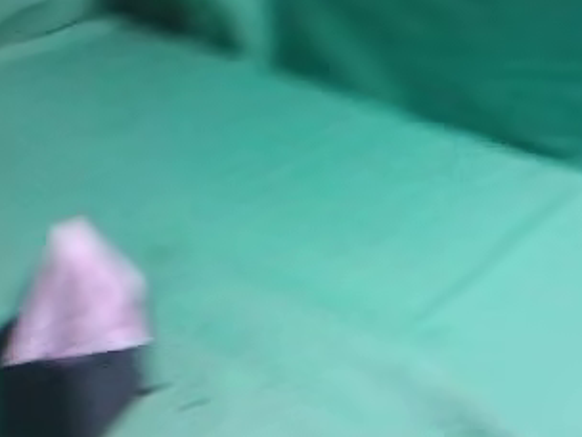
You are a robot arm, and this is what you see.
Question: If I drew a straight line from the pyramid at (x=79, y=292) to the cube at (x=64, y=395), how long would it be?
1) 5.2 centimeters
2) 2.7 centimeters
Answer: 1)

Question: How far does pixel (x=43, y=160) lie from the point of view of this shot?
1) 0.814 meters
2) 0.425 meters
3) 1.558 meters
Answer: 1)

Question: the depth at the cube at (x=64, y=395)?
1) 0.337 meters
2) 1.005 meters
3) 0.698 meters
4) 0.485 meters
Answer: 4)

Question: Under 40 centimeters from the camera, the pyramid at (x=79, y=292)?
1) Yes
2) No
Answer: 2)

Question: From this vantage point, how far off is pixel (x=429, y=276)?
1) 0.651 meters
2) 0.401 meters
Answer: 1)

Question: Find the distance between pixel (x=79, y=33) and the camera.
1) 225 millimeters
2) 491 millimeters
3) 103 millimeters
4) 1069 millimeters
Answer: 4)

